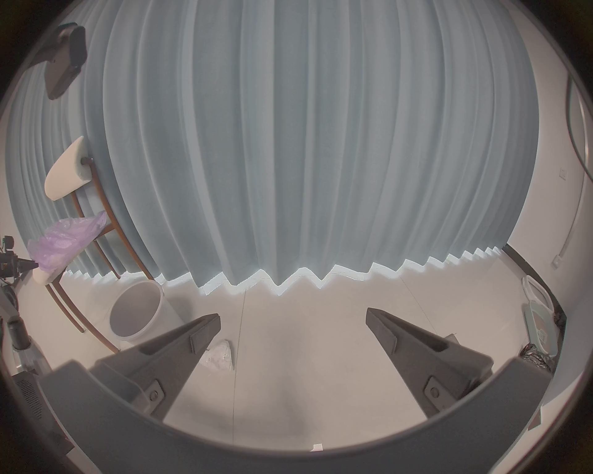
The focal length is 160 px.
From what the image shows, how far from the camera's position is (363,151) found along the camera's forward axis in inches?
16.53

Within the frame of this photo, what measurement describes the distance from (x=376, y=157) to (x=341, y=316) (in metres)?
0.633

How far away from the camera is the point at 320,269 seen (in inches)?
30.30

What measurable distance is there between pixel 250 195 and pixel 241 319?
0.515 meters

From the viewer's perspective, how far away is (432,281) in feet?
2.101

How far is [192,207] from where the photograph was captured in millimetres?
552

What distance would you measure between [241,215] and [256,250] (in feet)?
0.637

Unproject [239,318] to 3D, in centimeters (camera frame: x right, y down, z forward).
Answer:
(-25.1, 35.0, 63.8)

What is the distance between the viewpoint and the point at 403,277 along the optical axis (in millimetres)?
701

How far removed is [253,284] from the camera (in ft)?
2.636

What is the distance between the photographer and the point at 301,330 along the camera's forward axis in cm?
60.3

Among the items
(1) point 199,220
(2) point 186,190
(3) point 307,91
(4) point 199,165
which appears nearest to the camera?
(3) point 307,91

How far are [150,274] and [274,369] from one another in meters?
0.818

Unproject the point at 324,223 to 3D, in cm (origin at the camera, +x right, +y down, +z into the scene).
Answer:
(10.9, -5.8, 62.8)

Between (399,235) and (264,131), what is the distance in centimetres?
61.8

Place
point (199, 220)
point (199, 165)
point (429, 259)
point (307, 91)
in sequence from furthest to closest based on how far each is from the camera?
point (429, 259), point (199, 220), point (199, 165), point (307, 91)

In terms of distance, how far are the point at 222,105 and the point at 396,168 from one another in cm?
55.9

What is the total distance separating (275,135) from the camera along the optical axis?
0.390m

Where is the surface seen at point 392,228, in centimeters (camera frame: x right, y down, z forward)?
(38.1, -4.0, 57.8)

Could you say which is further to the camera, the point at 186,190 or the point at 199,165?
the point at 186,190

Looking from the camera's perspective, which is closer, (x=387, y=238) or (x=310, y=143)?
(x=310, y=143)

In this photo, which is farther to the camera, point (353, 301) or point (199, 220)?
point (353, 301)

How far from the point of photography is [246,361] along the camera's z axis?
1.586 feet
